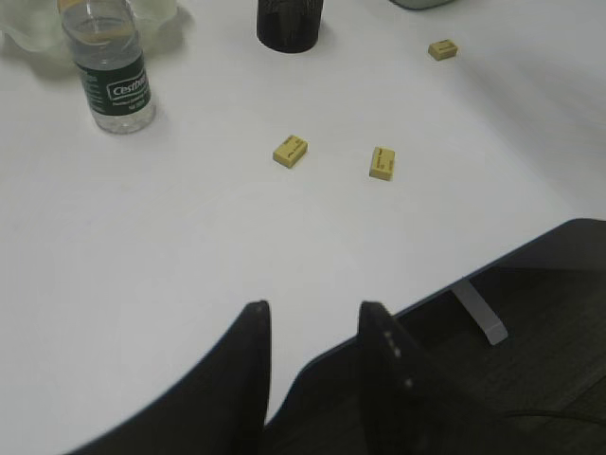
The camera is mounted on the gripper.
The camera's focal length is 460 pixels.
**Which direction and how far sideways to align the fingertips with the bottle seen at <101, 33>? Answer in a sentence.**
The TCP must translate sideways to align with the bottle seen at <101, 33>, by 167 mm to the left.

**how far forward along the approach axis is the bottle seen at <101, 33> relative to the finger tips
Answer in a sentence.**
The axial distance from the jaws to the bottle seen at <101, 33> is 305 mm.

